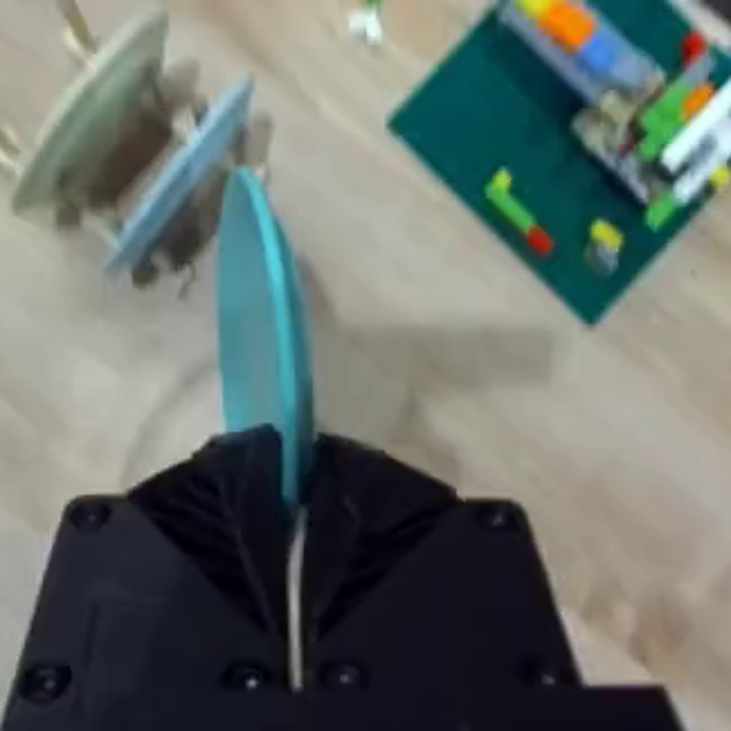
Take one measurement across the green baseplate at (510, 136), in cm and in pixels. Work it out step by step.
True size ~ 16.0 cm
Opposite edges: (436, 68), (648, 262)
Size in the image = sqrt((648 - 436)**2 + (262 - 68)**2) = 287 px
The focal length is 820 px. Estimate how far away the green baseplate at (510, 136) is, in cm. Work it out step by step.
Distance from the camera = focal length * true size / size in the image = 820 * 16.0 / 287 = 45.7 cm
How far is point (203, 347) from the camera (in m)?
0.45
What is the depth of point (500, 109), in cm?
45.3
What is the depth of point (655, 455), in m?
0.47
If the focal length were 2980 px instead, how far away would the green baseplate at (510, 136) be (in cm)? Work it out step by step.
Distance from the camera = focal length * true size / size in the image = 2980 * 16.0 / 287 = 166.1 cm
